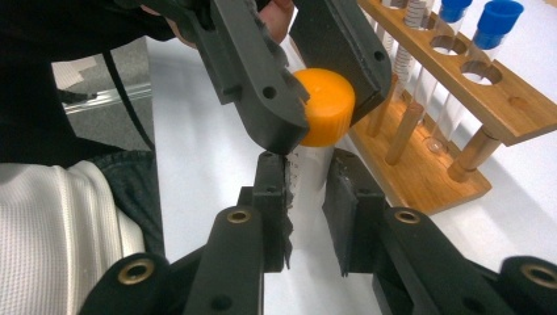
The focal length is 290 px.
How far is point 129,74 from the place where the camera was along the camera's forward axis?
130.5 centimetres

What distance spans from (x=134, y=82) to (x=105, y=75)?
0.19m

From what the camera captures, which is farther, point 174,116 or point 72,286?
point 174,116

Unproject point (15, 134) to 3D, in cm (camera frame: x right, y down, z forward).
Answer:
(-25.1, -2.2, 27.1)

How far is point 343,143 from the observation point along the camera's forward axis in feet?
0.82

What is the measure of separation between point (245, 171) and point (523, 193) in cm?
21.4

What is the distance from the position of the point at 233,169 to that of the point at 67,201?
14.1 centimetres

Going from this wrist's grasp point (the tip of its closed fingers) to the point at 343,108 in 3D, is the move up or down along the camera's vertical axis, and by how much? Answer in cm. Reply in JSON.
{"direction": "up", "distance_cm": 1.8}

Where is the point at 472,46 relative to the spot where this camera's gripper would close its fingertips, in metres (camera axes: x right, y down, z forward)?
(0.100, -0.069, 0.047)

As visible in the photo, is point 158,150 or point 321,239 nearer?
point 321,239

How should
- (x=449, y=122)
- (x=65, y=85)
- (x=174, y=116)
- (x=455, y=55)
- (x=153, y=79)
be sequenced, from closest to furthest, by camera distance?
(x=455, y=55) < (x=449, y=122) < (x=174, y=116) < (x=153, y=79) < (x=65, y=85)

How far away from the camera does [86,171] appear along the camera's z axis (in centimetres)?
29.4

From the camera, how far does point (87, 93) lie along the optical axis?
3.942ft

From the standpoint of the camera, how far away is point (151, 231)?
0.849 feet

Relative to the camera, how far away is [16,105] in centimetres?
29.1

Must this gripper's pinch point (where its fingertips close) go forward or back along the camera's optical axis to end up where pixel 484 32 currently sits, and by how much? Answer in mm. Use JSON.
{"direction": "forward", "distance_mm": 34}

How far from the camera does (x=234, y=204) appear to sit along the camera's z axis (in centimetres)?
21.8

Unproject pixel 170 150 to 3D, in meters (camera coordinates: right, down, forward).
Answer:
(-0.095, -0.006, 0.252)

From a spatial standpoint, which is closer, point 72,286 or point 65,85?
point 72,286

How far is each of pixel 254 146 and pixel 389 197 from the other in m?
0.12

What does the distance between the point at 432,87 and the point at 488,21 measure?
0.06 m

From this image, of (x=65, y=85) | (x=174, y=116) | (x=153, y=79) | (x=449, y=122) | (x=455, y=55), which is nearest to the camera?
(x=455, y=55)

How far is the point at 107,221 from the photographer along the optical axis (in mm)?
250

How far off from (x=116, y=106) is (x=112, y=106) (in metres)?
0.02

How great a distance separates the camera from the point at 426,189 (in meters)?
0.20

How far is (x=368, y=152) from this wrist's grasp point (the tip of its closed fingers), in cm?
13.0

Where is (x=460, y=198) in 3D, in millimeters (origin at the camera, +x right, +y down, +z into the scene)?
(127, 29, 198)
